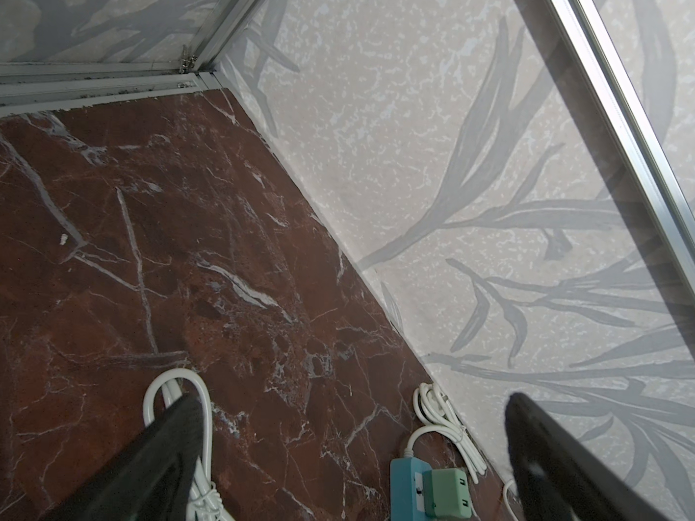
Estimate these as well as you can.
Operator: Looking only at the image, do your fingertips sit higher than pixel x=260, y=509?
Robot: yes
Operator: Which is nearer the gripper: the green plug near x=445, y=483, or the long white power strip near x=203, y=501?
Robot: the long white power strip
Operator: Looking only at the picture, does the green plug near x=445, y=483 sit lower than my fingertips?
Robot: yes
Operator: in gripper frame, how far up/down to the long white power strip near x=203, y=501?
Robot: 0.181 m down
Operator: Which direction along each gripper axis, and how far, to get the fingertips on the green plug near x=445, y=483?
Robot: 0.108 m right, 0.329 m down, 0.152 m forward
